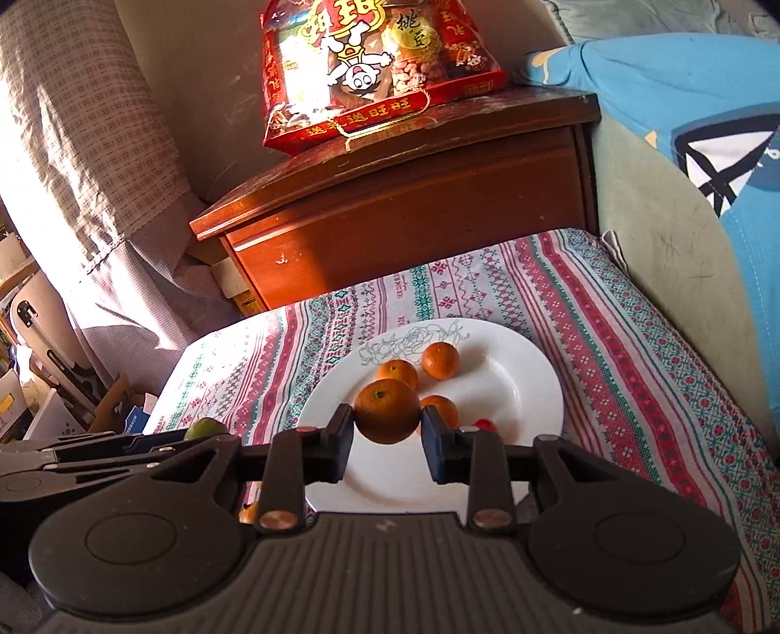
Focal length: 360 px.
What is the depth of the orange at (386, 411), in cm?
14.7
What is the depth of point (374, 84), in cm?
45.7
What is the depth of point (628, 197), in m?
0.278
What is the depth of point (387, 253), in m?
0.425
